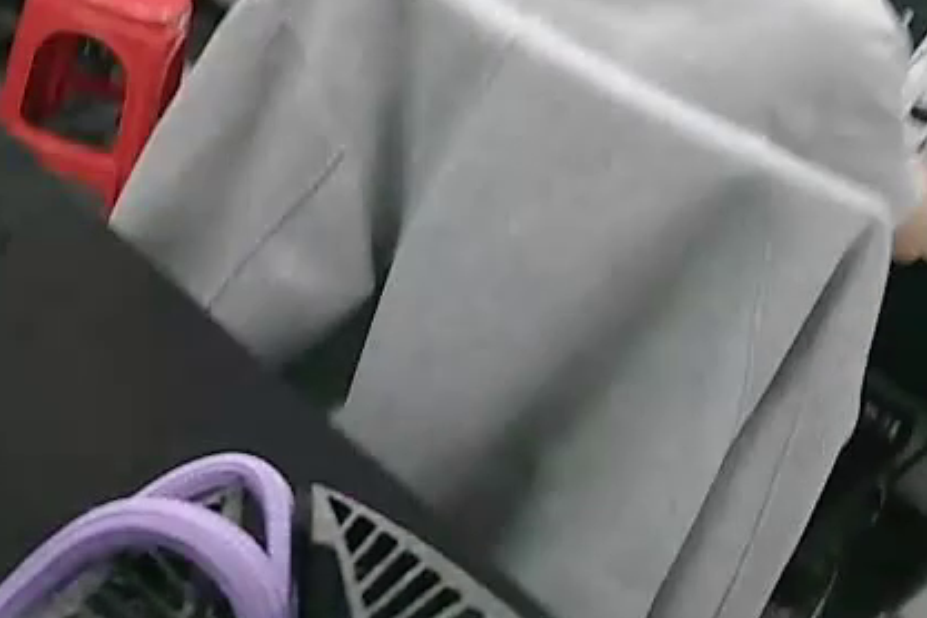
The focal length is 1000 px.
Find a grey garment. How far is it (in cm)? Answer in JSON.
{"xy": [625, 298], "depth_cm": 60.4}
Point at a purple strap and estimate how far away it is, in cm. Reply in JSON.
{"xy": [163, 516], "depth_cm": 11.3}
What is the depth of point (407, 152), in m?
0.670
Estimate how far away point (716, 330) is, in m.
0.590
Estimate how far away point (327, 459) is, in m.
0.599
